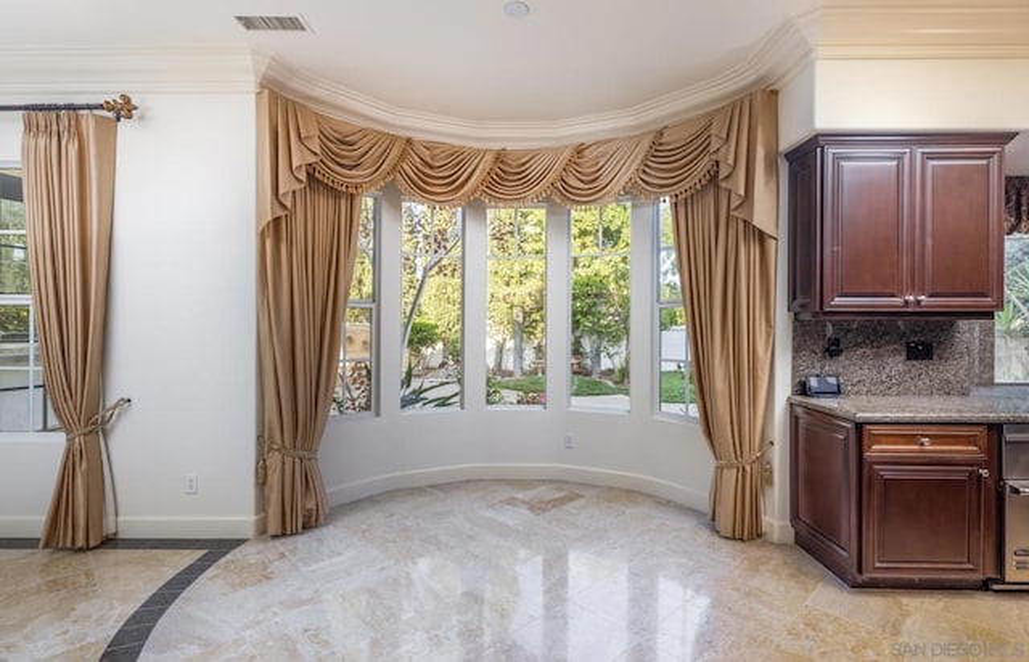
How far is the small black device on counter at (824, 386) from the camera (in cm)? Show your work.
Edges: (801, 385), (841, 384)
Physical size ≈ 23.3 cm
Size in pixels = √((841 − 801)² + (385 − 384)²) = 40 px
Focal length ≈ 510 px
Distance = focal length × physical size / size in pixels = 510 × 23.3 / 40 = 297.1 cm
